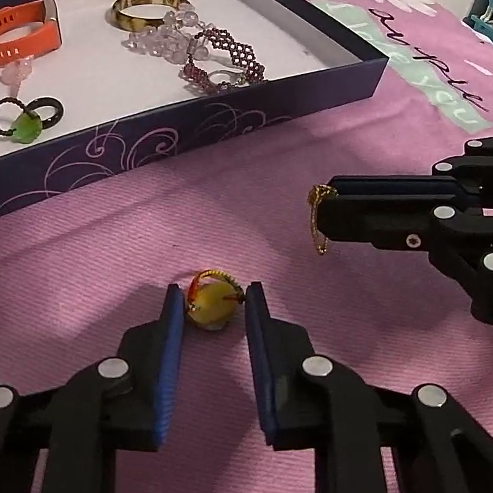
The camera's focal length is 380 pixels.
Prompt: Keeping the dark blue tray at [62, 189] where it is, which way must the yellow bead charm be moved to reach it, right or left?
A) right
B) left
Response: B

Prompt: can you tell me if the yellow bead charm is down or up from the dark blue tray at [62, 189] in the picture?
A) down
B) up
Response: A

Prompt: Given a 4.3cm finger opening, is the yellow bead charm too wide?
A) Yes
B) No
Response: B

